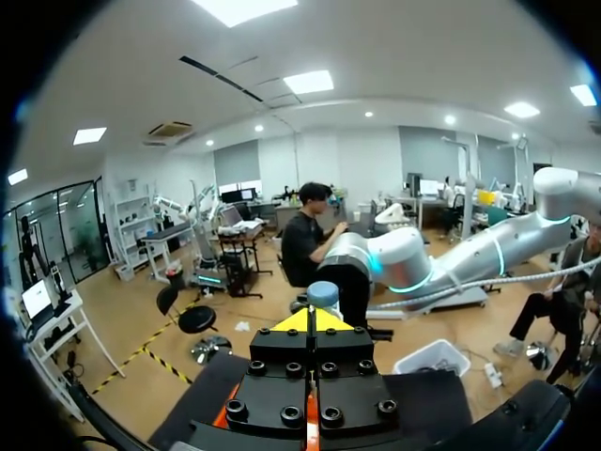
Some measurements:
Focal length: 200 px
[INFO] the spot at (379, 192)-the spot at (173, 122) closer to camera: the spot at (173, 122)
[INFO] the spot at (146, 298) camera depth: 6.6 feet
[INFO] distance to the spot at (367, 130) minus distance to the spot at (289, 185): -2.8 feet
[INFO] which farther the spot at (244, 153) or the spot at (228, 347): the spot at (244, 153)
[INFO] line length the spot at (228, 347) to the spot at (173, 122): 11.4 feet
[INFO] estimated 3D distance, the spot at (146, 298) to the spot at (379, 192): 14.5 feet
